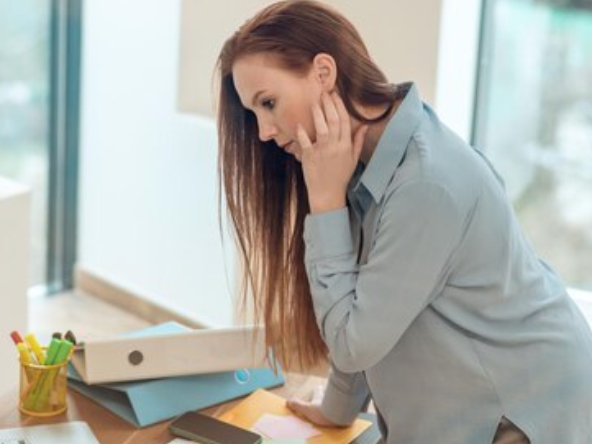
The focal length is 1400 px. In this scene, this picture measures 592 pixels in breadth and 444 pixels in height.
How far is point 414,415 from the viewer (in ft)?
6.86

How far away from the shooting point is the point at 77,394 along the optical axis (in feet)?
8.28

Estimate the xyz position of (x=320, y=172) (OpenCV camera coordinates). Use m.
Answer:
(0.04, -0.07, 2.09)

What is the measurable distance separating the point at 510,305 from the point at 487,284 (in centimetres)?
6

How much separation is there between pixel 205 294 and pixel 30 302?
0.80m

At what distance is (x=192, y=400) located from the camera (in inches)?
98.3

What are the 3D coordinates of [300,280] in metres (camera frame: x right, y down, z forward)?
(0.01, 0.10, 2.26)

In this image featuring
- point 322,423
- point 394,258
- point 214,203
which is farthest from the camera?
point 214,203

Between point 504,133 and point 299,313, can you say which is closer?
point 299,313

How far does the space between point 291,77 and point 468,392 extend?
1.73 ft

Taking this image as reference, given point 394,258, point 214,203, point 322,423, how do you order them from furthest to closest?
1. point 214,203
2. point 322,423
3. point 394,258

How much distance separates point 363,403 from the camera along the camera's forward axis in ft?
8.05

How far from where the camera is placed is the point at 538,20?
5243mm

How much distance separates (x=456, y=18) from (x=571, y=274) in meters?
1.22

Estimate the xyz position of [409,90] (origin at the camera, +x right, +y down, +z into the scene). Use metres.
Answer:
(0.17, -0.20, 2.10)

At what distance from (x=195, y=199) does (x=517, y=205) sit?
4.55 feet

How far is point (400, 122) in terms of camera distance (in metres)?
2.04

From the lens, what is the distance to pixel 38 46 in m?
5.18

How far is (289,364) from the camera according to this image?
231 centimetres

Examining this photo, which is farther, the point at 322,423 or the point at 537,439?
the point at 322,423

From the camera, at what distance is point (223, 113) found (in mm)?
2203

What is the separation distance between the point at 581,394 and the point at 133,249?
3.27m

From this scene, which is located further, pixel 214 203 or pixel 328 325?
pixel 214 203
